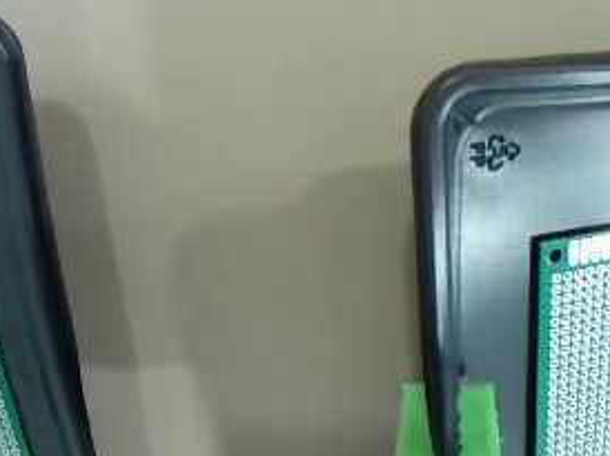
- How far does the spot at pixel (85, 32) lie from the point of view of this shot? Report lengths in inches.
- Roughly 5.9 inches.
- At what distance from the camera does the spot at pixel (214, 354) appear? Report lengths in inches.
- Roughly 6.8 inches.
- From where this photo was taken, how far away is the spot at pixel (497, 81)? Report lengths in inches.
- Roughly 4.1 inches.
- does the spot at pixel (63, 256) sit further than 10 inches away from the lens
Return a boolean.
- False
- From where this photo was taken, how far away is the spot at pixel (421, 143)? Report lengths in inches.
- Roughly 4.2 inches.
